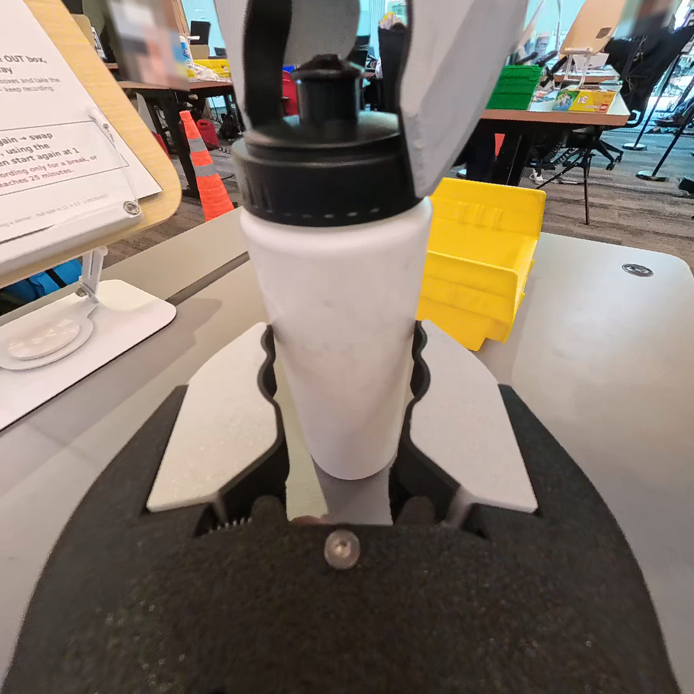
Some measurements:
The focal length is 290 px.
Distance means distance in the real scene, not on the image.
Could you work out the distance between pixel (655, 210) and pixel (372, 88)?
=> 3.229 m
Along the viewing direction, how far away is pixel (655, 210)?
=> 2.210 m
Say whether pixel (372, 88) sits closer to the lens than pixel (458, 303) does.
=> no
Estimate, in the real 3D scene, the distance from pixel (646, 85) to pixel (118, 350).
=> 4.109 m
between pixel (646, 85) and pixel (472, 447) which is further from camera
=> pixel (646, 85)
